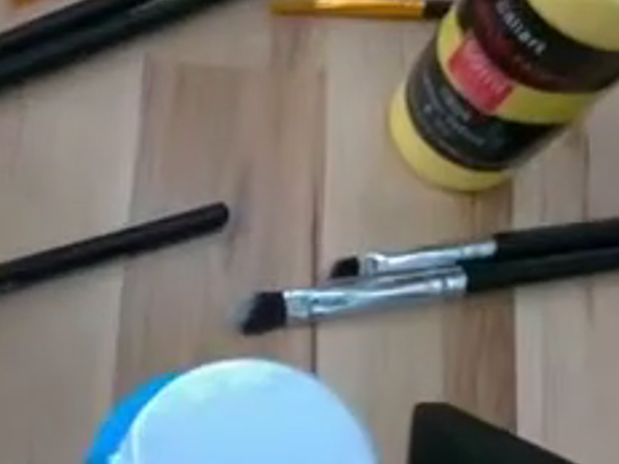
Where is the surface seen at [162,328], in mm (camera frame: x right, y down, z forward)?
(-32, 21, 187)

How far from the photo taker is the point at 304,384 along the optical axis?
0.093 metres

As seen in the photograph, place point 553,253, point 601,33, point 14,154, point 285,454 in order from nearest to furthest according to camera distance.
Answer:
point 285,454 → point 601,33 → point 14,154 → point 553,253

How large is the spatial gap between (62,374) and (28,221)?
0.036 meters

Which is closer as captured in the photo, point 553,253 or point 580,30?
point 580,30

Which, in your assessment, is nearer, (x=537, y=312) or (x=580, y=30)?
(x=580, y=30)

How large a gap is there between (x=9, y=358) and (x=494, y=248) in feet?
0.364

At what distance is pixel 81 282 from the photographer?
0.186 meters

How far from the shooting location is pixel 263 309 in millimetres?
192

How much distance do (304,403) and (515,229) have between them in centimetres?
13.3

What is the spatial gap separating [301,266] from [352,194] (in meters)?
0.022

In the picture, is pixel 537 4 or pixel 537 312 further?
pixel 537 312

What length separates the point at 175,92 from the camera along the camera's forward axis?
0.207 meters

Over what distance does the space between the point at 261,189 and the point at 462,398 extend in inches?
2.52

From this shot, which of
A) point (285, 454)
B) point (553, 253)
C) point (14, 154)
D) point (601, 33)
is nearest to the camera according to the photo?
point (285, 454)

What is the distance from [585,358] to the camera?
0.681ft

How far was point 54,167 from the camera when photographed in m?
0.194

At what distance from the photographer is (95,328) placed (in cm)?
18.4

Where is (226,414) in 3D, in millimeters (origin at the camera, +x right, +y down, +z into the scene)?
(-9, 19, 89)

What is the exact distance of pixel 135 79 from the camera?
0.674 ft

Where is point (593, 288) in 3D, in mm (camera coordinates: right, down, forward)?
(62, 13, 214)

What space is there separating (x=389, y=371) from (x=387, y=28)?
85 millimetres

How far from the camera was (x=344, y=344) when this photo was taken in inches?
7.70
